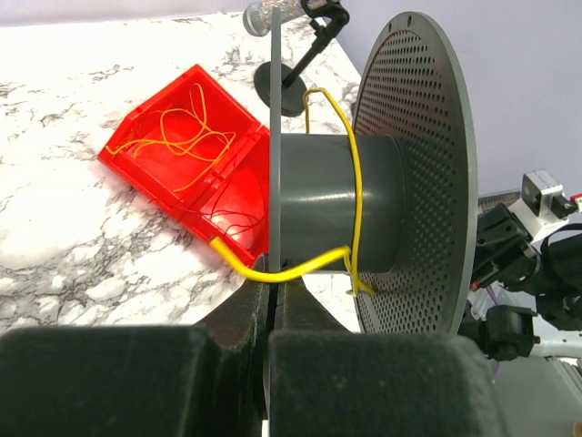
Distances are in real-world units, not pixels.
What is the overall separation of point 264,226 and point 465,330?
0.445 m

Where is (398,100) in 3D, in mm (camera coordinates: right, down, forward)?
(51, -59, 171)

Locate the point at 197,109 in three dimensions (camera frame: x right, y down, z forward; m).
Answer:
(-0.141, -0.167, 0.525)

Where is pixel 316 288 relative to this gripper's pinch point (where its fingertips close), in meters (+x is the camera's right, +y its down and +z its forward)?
(0.044, 0.085, 0.418)

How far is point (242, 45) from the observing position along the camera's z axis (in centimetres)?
66.5

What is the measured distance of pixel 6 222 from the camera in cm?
37.0

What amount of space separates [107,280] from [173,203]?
0.378 ft

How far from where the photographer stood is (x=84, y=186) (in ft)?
1.393

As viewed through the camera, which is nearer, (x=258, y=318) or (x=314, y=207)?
(x=258, y=318)

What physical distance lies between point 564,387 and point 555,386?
0.049 meters

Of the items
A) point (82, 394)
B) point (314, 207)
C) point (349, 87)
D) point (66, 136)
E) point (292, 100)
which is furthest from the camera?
point (349, 87)

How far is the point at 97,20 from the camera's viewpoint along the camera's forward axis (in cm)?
51.2

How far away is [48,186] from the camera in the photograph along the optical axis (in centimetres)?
40.3

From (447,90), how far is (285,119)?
1.823 feet

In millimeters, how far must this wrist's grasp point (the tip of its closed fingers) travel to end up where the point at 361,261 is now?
46

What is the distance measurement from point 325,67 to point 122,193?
540mm

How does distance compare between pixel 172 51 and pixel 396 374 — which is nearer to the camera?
pixel 396 374

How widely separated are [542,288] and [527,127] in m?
0.416

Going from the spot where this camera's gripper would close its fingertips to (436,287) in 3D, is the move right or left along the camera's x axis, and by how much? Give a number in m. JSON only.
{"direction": "right", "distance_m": 0.060}

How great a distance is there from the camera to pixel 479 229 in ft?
1.417

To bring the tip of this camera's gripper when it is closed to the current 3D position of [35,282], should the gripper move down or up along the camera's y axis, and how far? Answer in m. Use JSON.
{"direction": "down", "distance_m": 0.043}

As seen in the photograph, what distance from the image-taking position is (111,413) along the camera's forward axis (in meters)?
0.029

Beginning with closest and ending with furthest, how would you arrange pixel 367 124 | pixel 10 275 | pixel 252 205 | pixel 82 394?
pixel 82 394 < pixel 367 124 < pixel 10 275 < pixel 252 205

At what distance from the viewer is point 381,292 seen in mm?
185

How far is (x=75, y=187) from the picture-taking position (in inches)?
16.52

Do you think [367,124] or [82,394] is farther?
[367,124]

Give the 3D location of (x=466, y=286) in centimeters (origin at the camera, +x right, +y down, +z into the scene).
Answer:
(5.8, 2.1, 11.9)
